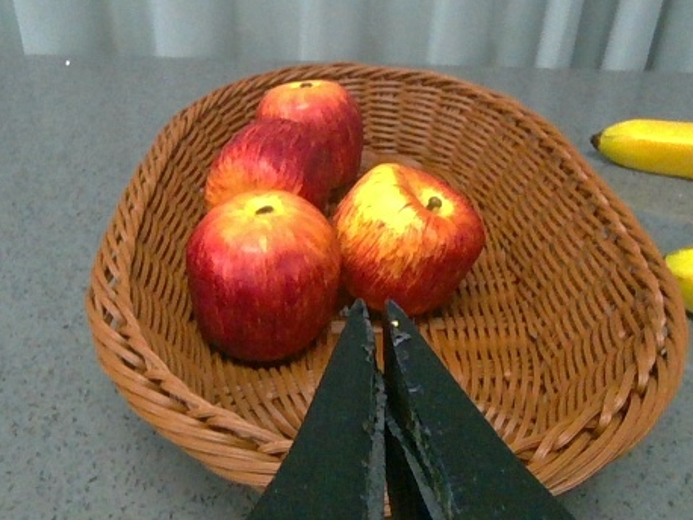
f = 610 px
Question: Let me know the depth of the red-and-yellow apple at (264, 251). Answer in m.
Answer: 0.238 meters.

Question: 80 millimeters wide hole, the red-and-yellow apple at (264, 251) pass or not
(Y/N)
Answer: Y

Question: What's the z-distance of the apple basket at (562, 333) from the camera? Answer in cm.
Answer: Roughly 26.6 centimeters from the viewpoint.

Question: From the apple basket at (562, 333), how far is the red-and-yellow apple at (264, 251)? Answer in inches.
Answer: The distance is about 5.4 inches.

